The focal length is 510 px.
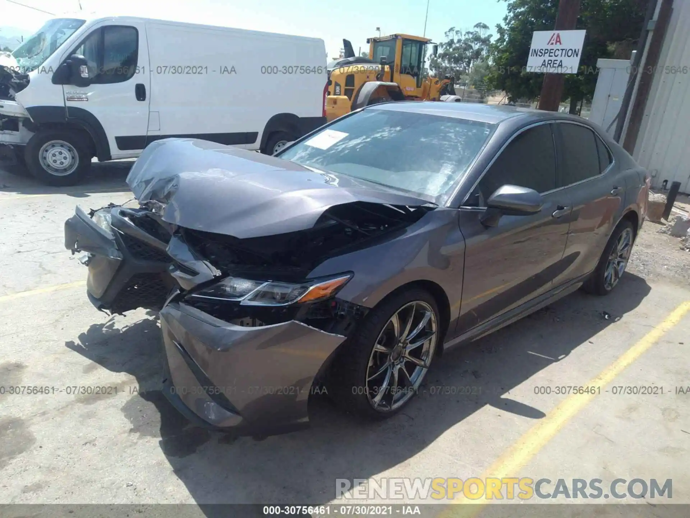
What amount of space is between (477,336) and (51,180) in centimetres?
703

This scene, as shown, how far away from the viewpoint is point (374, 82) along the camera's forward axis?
1485 cm

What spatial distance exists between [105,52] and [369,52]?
1142 cm

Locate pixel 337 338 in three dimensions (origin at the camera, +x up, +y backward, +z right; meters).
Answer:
(-0.37, -2.41, -0.03)

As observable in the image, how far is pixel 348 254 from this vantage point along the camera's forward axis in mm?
2572

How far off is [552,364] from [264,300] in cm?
238

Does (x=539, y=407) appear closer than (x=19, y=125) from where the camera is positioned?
Yes

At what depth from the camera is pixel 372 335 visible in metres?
2.58

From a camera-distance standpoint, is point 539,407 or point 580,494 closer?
point 580,494

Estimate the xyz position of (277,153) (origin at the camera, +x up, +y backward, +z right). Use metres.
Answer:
(0.88, -4.21, -0.56)

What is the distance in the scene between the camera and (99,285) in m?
3.12

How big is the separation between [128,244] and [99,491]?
1.37m

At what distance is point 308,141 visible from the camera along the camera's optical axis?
4.11 meters

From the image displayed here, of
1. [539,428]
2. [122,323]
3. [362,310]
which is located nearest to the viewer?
[362,310]

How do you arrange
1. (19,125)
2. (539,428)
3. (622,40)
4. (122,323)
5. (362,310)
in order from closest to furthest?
(362,310), (539,428), (122,323), (19,125), (622,40)

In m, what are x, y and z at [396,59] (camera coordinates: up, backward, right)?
(6.24, -15.92, 1.62)

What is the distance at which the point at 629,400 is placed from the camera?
11.0ft

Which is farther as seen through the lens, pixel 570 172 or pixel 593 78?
pixel 593 78

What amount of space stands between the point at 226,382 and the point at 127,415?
0.93m

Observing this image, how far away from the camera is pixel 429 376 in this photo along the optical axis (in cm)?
344

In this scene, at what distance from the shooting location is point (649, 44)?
950 cm

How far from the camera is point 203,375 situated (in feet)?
7.65

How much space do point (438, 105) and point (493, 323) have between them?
175 cm
